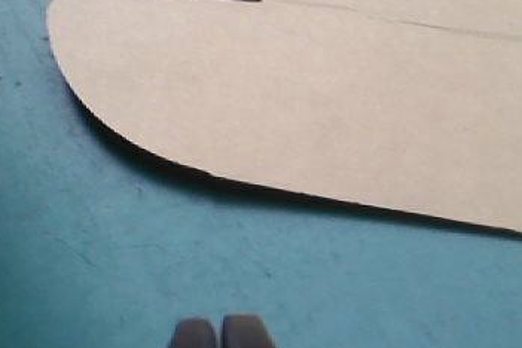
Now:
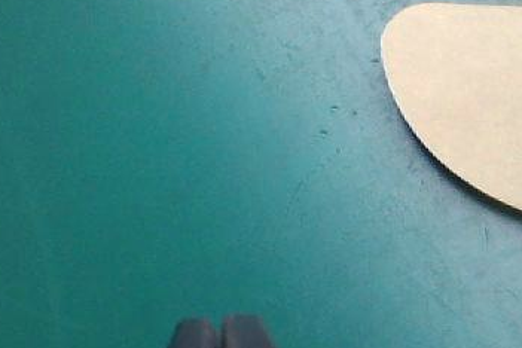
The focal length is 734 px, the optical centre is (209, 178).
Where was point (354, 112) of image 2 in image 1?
[18, 82]
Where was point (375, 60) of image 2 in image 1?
[45, 38]
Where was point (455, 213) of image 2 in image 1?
[110, 173]
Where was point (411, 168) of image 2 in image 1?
[70, 133]
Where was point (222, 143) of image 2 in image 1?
out of view
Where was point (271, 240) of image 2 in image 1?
out of view
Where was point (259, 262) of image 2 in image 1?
out of view
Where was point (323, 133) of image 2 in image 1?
out of view
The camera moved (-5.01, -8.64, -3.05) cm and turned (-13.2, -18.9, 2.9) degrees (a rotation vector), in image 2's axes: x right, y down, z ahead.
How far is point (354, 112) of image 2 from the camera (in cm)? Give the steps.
Same point in image 1: (18, 82)
Lens distortion: small
Without the rotation = (18, 82) rotated by (13.2, 18.9, -2.9) degrees = (252, -90)
Disparity in y = -90 − 112 = -202 px
Pixels from centre = -90 − 178 = -268 px
Depth = (focal length × move down − pixels from centre × move ahead) ÷ disparity = (734 × (-8.64) − (-268) × (-3.05)) ÷ (-202) = (-6341.76 − 817.4) ÷ (-202) = -7159.16 ÷ (-202) = 35.4 cm
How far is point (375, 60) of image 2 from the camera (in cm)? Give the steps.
Same point in image 1: (45, 38)
Lens distortion: small
Without the rotation = (45, 38) rotated by (13.2, 18.9, -2.9) degrees = (276, -142)
Disparity in y = -142 − 60 = -202 px
Pixels from centre = -142 − 178 = -320 px
Depth = (focal length × move down − pixels from centre × move ahead) ÷ disparity = (734 × (-8.64) − (-320) × (-3.05)) ÷ (-202) = (-6341.76 − 976) ÷ (-202) = -7317.76 ÷ (-202) = 36.2 cm
